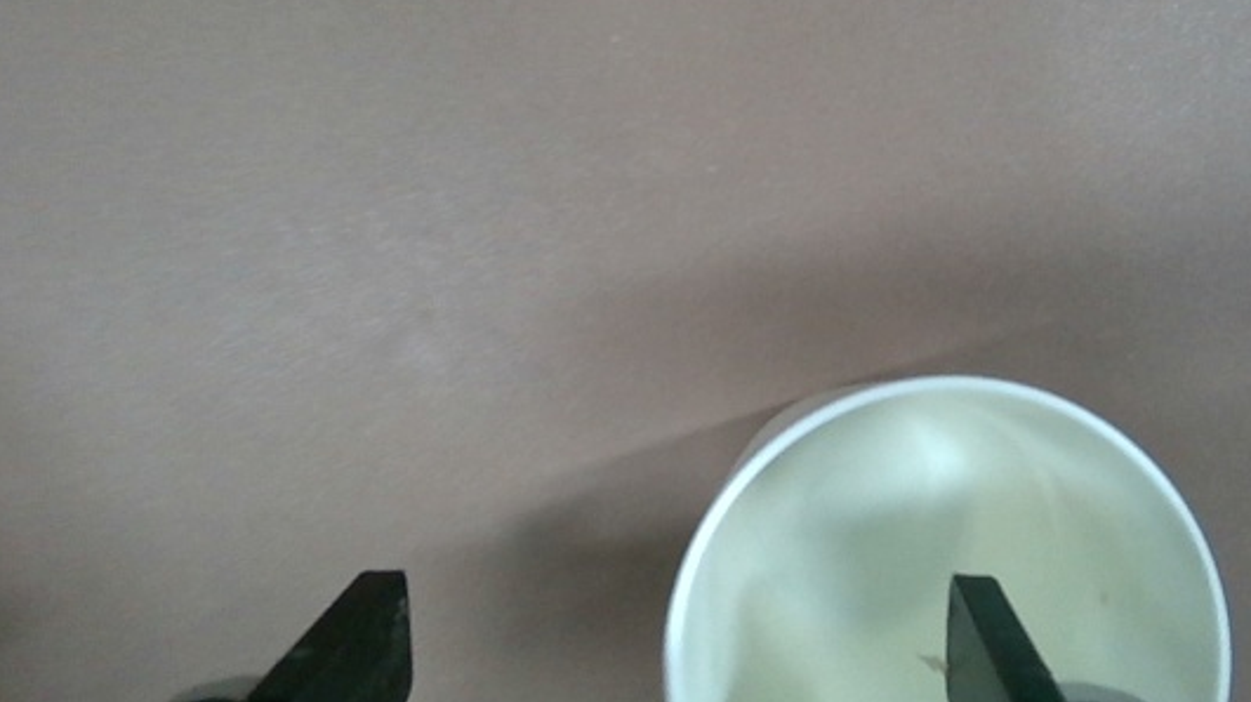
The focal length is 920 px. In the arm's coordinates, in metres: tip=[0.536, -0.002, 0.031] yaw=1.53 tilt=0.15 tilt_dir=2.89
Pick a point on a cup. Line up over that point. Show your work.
Cup: at (870, 625)
Spot straight below the gripper: (678, 623)
Error right in the image ~ 0.041 m
Error up in the image ~ -0.012 m
Image right, in the arm's axes = (cos(yaw), sin(yaw)) = (cos(1.53), sin(1.53)) = (0.041, 0.999)
Image up, in the arm's axes = (-sin(yaw), cos(yaw)) = (-0.999, 0.041)
Move = error right * image right + error up * image up = 0.041 * (0.041, 0.999) + (-0.012) * (-0.999, 0.041) = (0.014, 0.040) m
Goal = tip + move = (0.536, -0.002) + (0.014, 0.040) = (0.550, 0.038) m
Length of the move = sqrt(0.014**2 + 0.040**2) = 0.042 m
Lined up before moving (within 0.02 m)? 0.042 >= 0.02, so no
